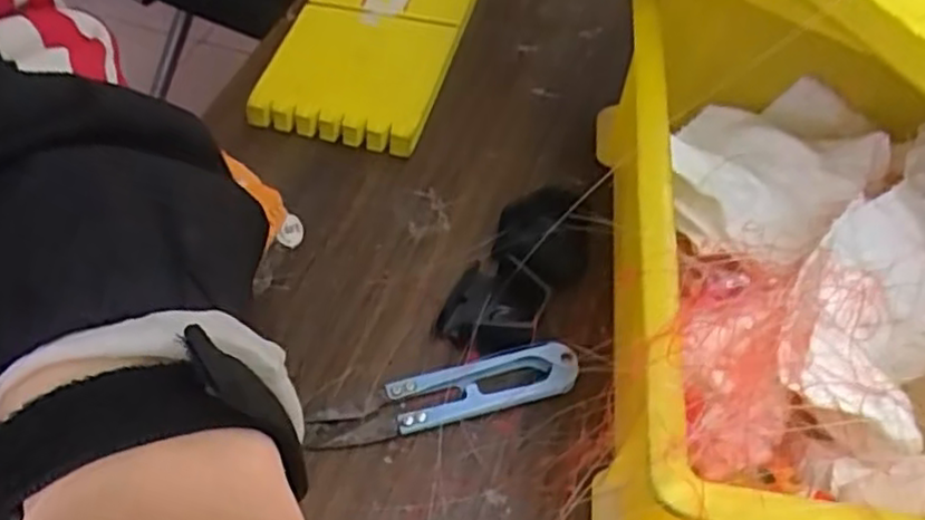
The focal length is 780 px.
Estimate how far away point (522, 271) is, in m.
0.293
